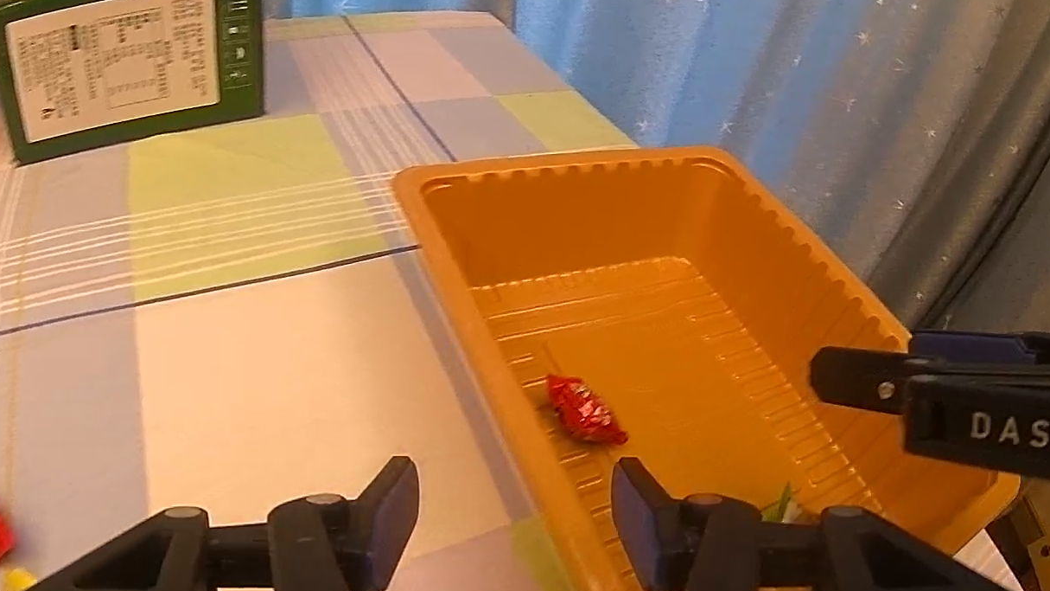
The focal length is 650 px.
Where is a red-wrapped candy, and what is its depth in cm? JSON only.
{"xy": [585, 413], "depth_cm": 28.4}
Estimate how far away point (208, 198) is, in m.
0.37
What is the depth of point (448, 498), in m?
0.26
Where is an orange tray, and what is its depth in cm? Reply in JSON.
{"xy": [657, 276], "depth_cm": 38.9}
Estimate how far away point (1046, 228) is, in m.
0.82
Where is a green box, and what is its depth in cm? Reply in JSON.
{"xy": [143, 41], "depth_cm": 36.1}
